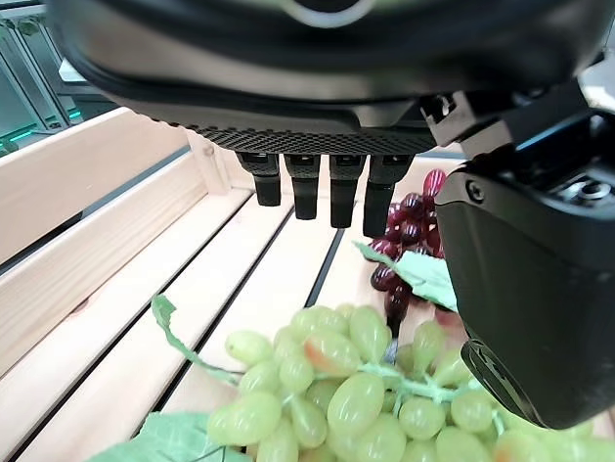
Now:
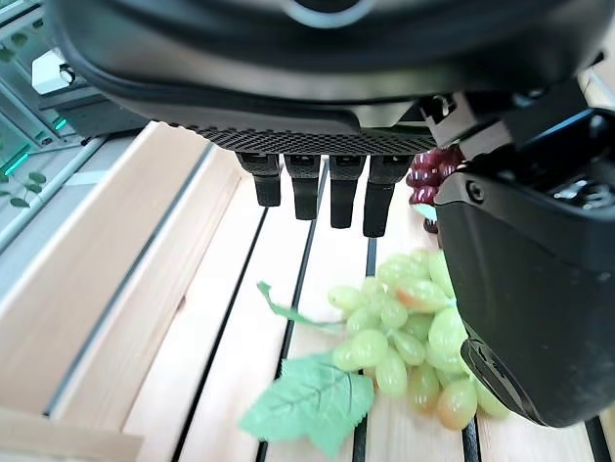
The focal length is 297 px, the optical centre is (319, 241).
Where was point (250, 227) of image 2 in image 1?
[195, 241]
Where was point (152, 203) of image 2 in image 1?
[87, 184]
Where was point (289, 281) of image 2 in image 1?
[210, 308]
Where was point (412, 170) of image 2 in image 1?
hidden
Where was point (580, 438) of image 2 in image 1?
out of view
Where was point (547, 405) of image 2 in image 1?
on the gripper
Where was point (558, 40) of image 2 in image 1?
on the gripper
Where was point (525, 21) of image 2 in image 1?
on the gripper
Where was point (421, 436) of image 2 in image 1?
out of view
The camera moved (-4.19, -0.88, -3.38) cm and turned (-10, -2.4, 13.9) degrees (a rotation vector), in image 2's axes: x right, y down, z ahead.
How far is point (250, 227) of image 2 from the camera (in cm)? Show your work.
In image 1: (195, 241)
Lens distortion: small
With the camera's turn undone = (195, 241) rotated by (10, 2.4, -13.9) degrees = (206, 218)
Disparity in x = 206 - 250 = -44 px
Pixels from centre = 206 - 319 = -113 px
Depth = (focal length · move right - pixels from centre · move ahead) / disparity = (297 · (-4.19) - (-113) · (-3.38)) / (-44) = (-1244.43 - 381.94) / (-44) = -1626.37 / (-44) = 37.0 cm
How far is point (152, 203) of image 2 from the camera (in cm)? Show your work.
In image 1: (87, 184)
Lens distortion: small
With the camera's turn undone = (87, 184) rotated by (10, 2.4, -13.9) degrees = (86, 189)
Disparity in x = 86 - 152 = -66 px
Pixels from centre = 86 - 319 = -233 px
Depth = (focal length · move right - pixels from centre · move ahead) / disparity = (297 · (-4.19) - (-233) · (-3.38)) / (-66) = (-1244.43 - 787.54) / (-66) = -2031.97 / (-66) = 30.8 cm
